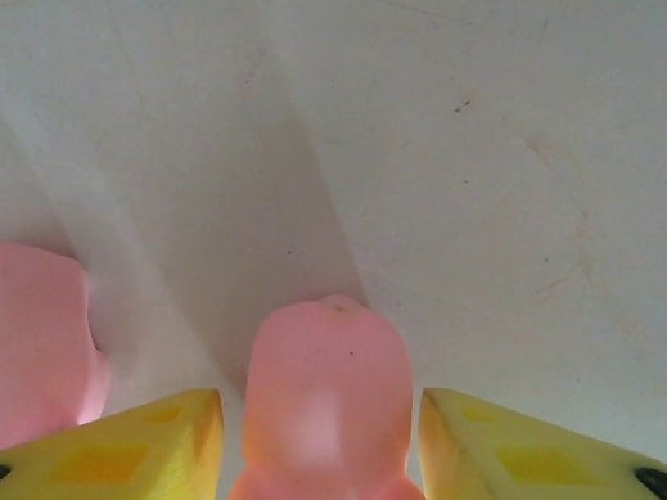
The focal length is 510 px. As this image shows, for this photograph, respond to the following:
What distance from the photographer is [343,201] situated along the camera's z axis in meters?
0.10

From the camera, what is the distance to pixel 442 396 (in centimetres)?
8.7

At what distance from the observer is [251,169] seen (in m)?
0.10

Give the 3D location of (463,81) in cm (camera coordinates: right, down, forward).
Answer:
(2.4, -3.2, 9.4)

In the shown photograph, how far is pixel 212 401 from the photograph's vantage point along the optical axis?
8.7 centimetres

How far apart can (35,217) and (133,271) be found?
21mm

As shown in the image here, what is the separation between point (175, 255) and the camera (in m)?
0.10

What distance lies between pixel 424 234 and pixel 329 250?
0.02m

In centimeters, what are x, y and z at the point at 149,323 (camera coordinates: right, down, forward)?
(-3.7, 1.5, 10.1)

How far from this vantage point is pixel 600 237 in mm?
103

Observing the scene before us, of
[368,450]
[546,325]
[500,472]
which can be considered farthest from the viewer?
[546,325]

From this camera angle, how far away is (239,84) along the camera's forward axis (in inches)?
3.62

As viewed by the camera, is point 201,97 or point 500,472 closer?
point 500,472

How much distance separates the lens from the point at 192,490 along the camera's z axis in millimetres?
75

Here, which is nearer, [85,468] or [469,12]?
[85,468]

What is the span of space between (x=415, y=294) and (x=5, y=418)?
75mm

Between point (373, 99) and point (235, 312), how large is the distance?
50 mm

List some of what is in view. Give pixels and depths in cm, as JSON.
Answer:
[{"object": "pink pig", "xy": [324, 438], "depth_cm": 8.5}]
